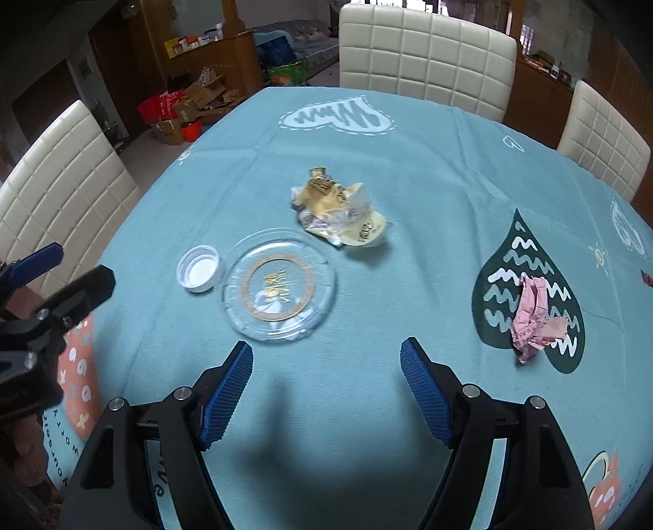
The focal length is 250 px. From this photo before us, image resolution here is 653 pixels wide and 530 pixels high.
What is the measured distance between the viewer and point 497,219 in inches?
8.08

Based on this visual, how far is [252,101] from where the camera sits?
1.257 ft

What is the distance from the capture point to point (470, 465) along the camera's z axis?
4.1 centimetres

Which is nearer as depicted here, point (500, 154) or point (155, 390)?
point (155, 390)

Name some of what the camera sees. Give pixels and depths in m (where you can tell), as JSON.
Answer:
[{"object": "crumpled pink paper", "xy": [535, 318], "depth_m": 0.141}, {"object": "teal tablecloth", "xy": [408, 162], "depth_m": 0.249}, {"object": "clear round plastic lid", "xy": [280, 289]}, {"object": "small white cap", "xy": [200, 268], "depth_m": 0.195}]

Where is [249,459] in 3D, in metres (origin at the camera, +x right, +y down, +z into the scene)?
(-0.049, 0.117, 0.124)

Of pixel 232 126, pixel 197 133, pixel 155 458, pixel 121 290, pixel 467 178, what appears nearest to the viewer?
pixel 155 458

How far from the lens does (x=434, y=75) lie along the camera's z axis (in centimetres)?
37.6

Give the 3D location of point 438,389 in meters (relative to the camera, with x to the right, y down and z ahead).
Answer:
(0.039, 0.040, 0.075)

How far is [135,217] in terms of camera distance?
244mm

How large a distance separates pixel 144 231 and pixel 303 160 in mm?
200

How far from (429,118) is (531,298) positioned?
1.019 ft

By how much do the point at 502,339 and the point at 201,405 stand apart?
0.191m

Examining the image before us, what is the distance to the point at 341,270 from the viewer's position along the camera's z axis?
0.186 metres

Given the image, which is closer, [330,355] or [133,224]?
[330,355]

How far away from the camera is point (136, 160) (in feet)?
6.153

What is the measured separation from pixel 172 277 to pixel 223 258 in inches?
2.10

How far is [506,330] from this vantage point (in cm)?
15.3
